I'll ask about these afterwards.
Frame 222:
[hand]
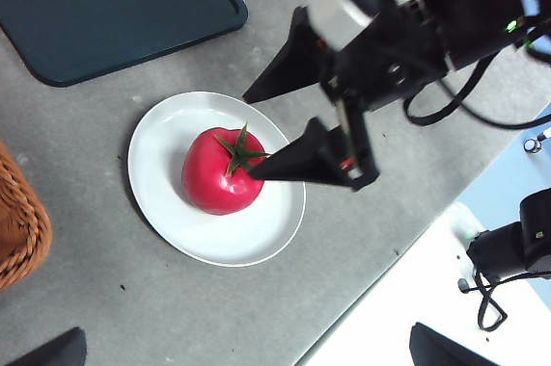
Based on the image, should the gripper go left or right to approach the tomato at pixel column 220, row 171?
left
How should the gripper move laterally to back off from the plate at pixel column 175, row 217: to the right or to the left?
right
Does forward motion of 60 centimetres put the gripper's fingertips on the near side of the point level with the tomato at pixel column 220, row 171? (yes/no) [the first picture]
no
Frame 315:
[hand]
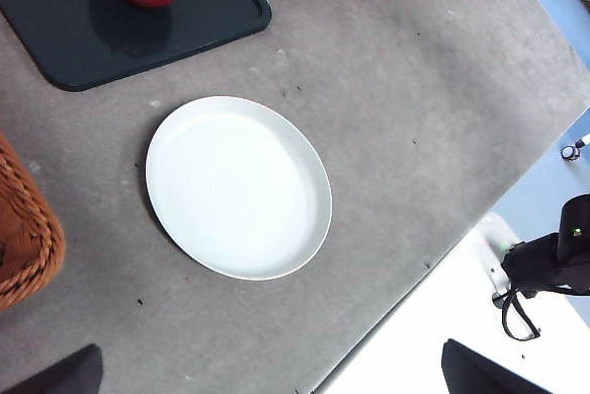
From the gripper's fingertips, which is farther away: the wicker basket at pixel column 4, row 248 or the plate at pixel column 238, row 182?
plate
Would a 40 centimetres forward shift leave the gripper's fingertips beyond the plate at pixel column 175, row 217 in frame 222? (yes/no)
yes
